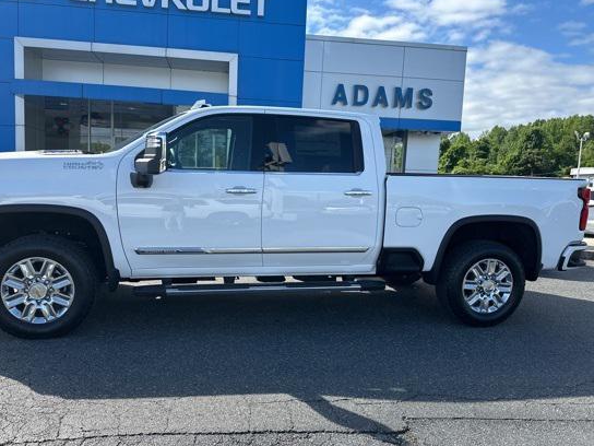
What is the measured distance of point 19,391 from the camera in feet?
12.3

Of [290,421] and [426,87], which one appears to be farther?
[426,87]

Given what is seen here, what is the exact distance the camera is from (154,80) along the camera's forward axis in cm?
1802

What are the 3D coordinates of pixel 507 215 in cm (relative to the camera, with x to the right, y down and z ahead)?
(213, -7, 562)

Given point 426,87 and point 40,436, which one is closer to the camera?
point 40,436

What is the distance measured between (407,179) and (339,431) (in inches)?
110

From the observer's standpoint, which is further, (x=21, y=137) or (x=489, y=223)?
(x=21, y=137)

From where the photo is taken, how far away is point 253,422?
11.3 ft

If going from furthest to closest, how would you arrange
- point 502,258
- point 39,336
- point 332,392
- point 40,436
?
point 502,258, point 39,336, point 332,392, point 40,436

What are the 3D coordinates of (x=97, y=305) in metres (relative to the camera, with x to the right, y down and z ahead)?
(-2.21, 0.91, 5.95)

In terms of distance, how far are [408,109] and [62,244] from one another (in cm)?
1642

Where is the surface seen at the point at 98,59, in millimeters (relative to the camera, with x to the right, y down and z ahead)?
(-6300, -5185, 17265)

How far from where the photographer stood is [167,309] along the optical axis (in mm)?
5866

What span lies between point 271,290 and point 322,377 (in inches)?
46.3

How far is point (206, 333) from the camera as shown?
5127mm

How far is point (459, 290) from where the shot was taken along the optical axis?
18.3 feet

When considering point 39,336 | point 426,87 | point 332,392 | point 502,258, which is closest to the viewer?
point 332,392

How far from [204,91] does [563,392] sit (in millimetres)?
15933

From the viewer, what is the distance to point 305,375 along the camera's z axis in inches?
167

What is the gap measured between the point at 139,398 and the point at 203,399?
1.46 ft

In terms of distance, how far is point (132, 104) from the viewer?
56.5ft

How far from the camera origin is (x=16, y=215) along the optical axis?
4807 mm

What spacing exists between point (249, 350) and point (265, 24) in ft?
46.9
